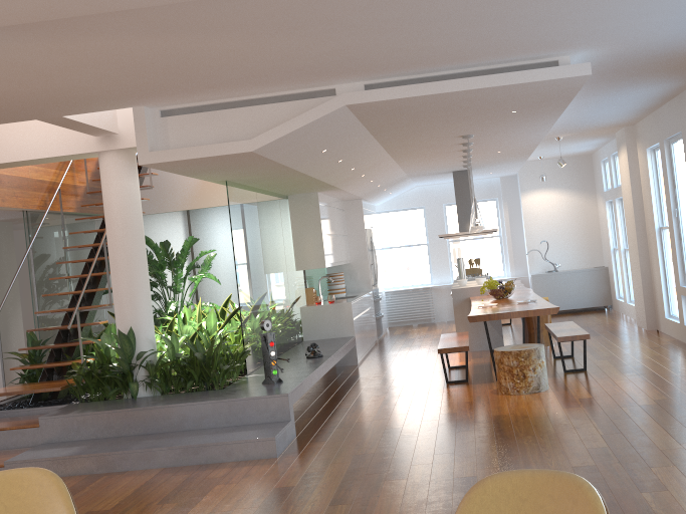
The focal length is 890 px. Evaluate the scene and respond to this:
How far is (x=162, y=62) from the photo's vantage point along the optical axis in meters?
5.44

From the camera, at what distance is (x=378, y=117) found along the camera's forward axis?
290 inches

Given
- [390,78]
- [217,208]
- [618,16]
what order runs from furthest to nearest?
[217,208], [390,78], [618,16]

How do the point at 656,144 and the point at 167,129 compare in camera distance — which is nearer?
the point at 167,129

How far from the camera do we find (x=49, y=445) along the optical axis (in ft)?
24.1

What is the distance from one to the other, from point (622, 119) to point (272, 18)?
7203 millimetres

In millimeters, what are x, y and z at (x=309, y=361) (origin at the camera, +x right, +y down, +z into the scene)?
(-337, 1075, 9189)

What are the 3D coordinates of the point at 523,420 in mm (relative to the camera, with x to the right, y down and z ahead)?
(1402, 1265, 6874)

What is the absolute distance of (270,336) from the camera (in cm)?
787

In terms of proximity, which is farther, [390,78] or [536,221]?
[536,221]

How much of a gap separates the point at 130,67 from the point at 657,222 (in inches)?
299

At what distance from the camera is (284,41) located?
17.1 ft

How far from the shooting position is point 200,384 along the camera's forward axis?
7.96 m

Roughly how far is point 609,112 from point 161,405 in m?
5.95

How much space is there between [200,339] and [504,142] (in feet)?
13.6

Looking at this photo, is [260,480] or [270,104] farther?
[270,104]

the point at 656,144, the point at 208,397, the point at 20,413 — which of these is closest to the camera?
the point at 208,397

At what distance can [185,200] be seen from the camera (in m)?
12.3

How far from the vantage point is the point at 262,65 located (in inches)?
228

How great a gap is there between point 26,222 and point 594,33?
259 inches

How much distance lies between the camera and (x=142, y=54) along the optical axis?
17.1ft

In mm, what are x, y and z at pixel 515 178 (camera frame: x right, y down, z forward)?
(3148, -1436, 16070)

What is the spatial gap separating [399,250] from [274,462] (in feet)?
34.0
